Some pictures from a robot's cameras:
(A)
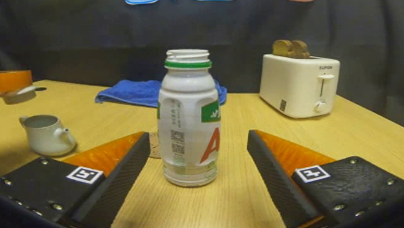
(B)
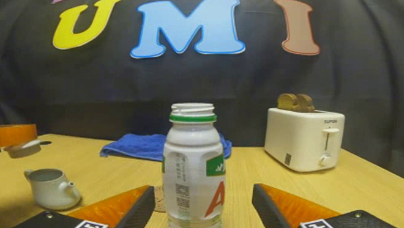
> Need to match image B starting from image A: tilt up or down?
Up
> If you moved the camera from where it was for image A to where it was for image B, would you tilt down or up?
Up
